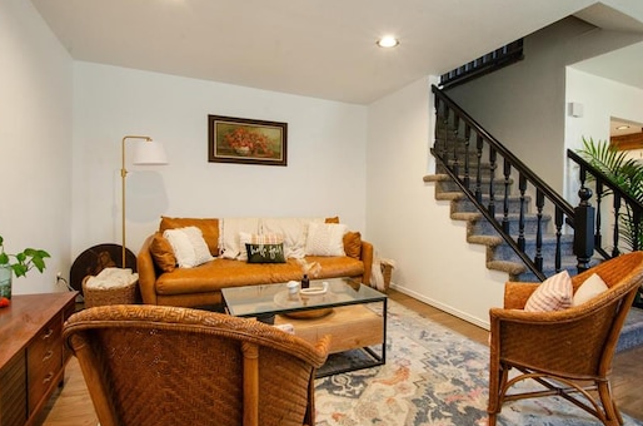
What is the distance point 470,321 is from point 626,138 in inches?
220

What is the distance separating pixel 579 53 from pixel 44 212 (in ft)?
16.0

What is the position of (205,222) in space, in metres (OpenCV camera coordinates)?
(-1.25, 0.10, 3.53)

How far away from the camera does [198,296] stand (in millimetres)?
2796

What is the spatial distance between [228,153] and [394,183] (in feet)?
6.72

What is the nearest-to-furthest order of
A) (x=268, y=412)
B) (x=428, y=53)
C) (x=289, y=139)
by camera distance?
(x=268, y=412) → (x=428, y=53) → (x=289, y=139)

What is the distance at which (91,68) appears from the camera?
3.29 meters

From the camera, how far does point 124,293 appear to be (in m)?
2.71

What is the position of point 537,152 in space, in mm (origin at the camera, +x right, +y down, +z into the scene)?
(2350, -666, 3508)

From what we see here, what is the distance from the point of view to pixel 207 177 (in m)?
3.80

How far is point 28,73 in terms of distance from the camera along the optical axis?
2213mm

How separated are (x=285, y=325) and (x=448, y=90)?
4.36m

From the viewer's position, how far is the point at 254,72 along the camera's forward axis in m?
3.42

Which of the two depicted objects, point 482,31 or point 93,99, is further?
point 93,99

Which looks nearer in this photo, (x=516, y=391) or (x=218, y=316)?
(x=218, y=316)

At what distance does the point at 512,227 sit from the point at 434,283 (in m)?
0.92

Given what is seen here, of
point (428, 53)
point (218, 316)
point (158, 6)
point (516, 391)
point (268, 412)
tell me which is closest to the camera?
point (218, 316)

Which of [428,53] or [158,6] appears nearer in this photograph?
[158,6]

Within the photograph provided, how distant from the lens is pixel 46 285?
2.64 m

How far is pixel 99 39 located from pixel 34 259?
2056 millimetres

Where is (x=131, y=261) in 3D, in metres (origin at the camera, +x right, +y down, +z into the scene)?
(-1.93, 0.49, 3.34)

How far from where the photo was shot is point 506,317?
1.42 metres

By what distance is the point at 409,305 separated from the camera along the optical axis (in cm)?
340
